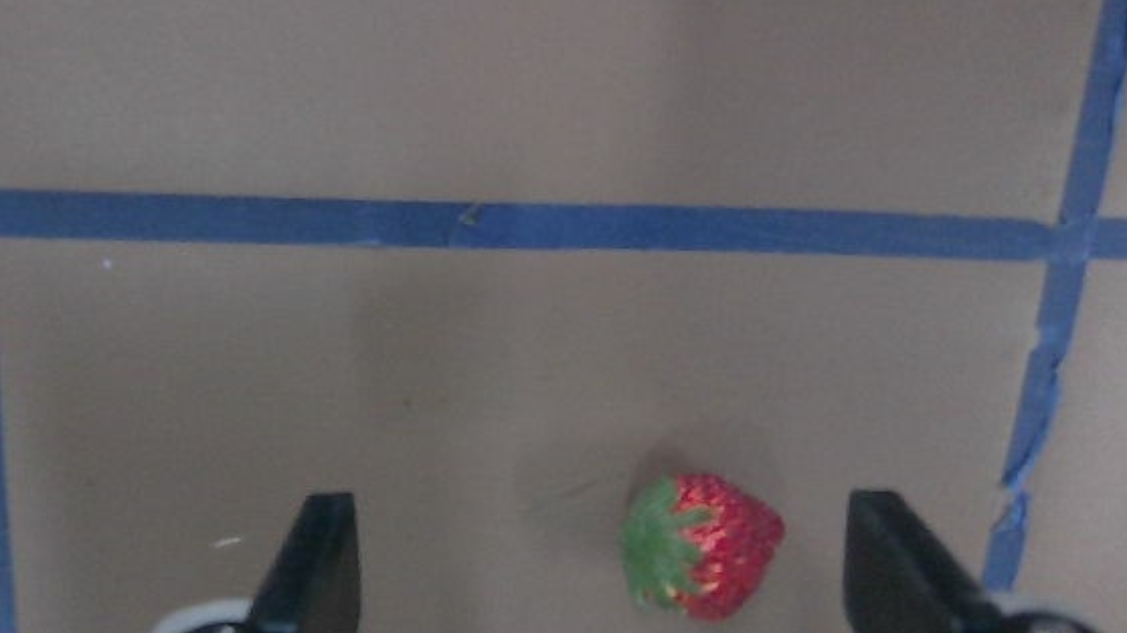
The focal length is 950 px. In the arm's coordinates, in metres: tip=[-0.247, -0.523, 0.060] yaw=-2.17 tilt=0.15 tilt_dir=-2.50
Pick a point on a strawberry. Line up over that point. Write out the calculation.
Strawberry: at (703, 538)
Going straight down, the gripper lands at: (554, 413)
Gap right in the picture ≈ 0.028 m
Gap up in the picture ≈ -0.021 m
Picture right, in the arm's axes = (cos(yaw), sin(yaw)) = (cos(-2.17), sin(-2.17)) = (-0.564, -0.826)
Picture up, in the arm's axes = (-sin(yaw), cos(yaw)) = (0.826, -0.564)
Move = gap right · picture right + gap up · picture up = 0.028 · (-0.564, -0.826) + (-0.021) · (0.826, -0.564) = (-0.033, -0.011) m
Goal = tip + move = (-0.247, -0.523) + (-0.033, -0.011) = (-0.280, -0.534) m
Distance to move = √((-0.033)² + (-0.011)²) = 0.035 m
Lined up to begin with (within 0.02 m)? 0.035 ≥ 0.02, so no
